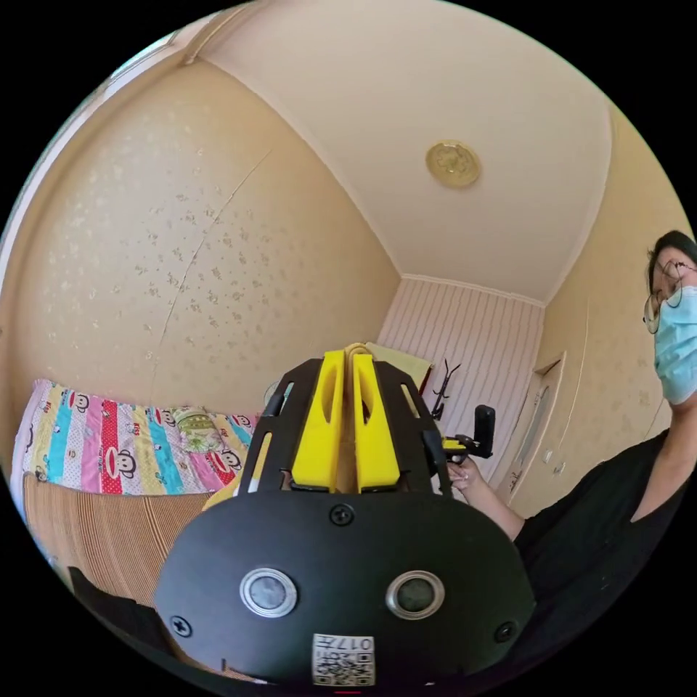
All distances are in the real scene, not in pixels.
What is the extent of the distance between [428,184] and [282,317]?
1.70 meters

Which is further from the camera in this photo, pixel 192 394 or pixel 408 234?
pixel 408 234

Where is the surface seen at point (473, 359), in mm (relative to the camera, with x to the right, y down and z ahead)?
(1488, 36, 2229)

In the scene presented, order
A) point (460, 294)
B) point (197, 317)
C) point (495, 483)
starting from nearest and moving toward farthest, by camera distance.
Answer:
point (197, 317)
point (495, 483)
point (460, 294)

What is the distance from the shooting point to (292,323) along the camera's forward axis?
171.5 cm

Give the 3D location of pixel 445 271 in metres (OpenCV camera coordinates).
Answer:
(1.251, -1.134, 2.415)

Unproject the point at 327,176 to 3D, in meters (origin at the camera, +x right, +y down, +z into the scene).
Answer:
(-0.216, -1.667, 1.456)

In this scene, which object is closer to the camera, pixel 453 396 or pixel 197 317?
pixel 197 317

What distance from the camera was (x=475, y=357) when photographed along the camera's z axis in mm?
2220

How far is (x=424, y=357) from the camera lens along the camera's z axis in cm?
252.8

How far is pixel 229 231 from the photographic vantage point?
106.1cm

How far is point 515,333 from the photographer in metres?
2.03

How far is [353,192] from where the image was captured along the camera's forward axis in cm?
169.1

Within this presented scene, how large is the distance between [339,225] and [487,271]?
70.30 inches

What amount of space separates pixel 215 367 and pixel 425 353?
2300 millimetres

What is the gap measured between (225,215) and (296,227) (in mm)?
598

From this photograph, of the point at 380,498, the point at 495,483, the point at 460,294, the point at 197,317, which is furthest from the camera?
the point at 460,294

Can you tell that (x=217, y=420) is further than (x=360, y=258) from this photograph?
No

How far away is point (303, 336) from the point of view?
184.8 cm

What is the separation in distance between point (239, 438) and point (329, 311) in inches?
55.27

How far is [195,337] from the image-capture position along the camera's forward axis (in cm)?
110.5

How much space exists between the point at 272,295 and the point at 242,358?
0.54 m

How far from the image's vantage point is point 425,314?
2.67 metres
